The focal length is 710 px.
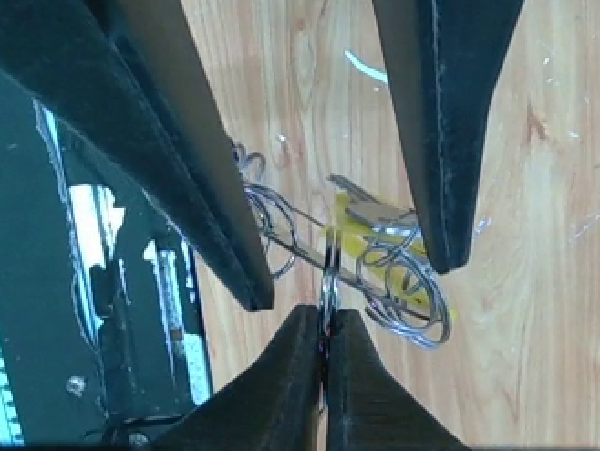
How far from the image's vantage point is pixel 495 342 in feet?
1.412

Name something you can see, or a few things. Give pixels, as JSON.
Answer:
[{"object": "keyring", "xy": [409, 316]}]

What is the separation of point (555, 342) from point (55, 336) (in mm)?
302

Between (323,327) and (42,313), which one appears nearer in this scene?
(323,327)

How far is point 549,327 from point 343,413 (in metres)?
0.373

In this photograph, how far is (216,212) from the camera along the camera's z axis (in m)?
0.106

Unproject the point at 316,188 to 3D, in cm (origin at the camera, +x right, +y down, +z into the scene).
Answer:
(1.0, -2.1, 40.7)

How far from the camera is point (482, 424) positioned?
444mm

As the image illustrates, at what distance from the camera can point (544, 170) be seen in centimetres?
40.5

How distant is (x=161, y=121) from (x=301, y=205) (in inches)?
12.58

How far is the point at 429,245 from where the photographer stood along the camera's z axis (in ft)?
0.409

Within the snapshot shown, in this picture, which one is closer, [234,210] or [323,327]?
[234,210]

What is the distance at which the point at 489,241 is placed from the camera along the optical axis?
16.37 inches

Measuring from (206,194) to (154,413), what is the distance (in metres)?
0.365

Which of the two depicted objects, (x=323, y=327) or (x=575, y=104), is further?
(x=575, y=104)

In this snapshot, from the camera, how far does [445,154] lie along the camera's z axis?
10.2 centimetres

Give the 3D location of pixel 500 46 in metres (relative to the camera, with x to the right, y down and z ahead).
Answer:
(0.026, -0.023, 0.089)

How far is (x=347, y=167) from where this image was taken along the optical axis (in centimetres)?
40.4
